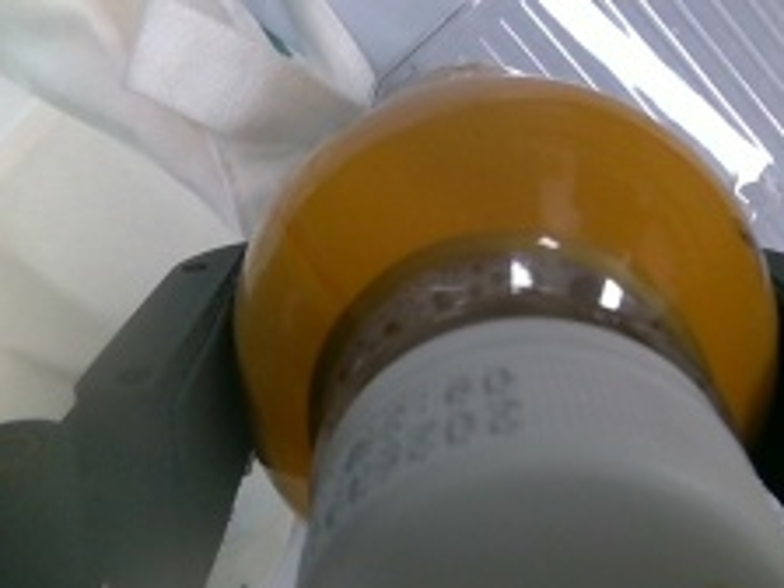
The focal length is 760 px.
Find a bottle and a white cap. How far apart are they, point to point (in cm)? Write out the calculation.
Bottle: at (505, 309), depth ≈ 6.6 cm
White cap: at (551, 533), depth ≈ 5.1 cm
Gap across the image ≈ 1.4 cm
Depth gap = 6.6 - 5.1 = 1.5 cm
Distance = √(gap across the image² + depth gap²) = √(1.4² + 1.5²) = 2.1 cm
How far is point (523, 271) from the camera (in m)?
0.070
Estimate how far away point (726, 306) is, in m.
0.079
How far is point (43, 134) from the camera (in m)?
0.295
